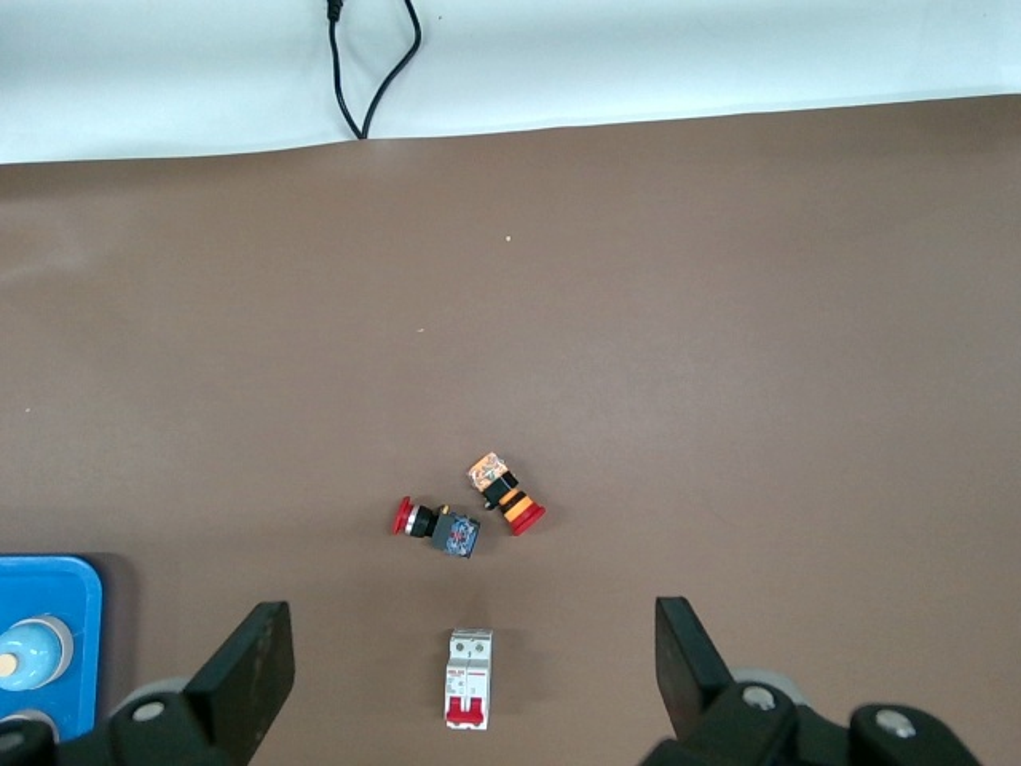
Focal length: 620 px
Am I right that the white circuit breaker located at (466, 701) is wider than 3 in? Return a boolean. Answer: false
